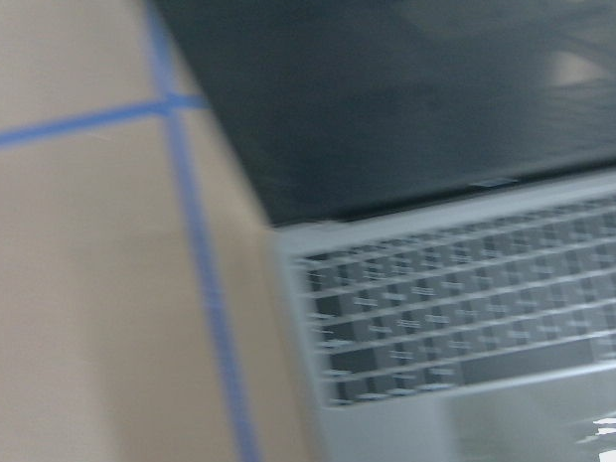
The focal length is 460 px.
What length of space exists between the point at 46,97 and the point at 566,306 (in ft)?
1.263

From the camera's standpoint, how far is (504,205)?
0.981 ft

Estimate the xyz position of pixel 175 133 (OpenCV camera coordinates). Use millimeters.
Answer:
(-93, -69, 324)

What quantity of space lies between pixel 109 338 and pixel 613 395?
13.46 inches

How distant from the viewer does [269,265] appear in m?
0.319

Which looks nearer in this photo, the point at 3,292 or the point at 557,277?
the point at 557,277

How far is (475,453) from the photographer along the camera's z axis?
0.303 meters

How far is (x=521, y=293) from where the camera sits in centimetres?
29.9

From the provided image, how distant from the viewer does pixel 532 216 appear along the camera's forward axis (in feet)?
0.977

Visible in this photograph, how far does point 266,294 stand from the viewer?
320mm

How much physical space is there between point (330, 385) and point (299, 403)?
0.025 metres

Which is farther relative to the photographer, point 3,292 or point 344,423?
point 3,292

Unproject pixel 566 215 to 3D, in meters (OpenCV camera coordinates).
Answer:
(0.166, -0.010, 0.297)

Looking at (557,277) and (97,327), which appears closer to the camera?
(557,277)

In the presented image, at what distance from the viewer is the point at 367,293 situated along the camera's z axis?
1.005 ft

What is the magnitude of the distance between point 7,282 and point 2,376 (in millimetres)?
69

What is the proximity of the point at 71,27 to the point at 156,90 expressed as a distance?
0.079 m

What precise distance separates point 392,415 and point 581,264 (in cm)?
15.7

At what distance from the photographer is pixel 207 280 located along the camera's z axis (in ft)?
1.064

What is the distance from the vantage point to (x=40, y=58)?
0.331m

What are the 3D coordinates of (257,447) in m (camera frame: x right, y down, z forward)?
(-0.035, 0.152, 0.323)
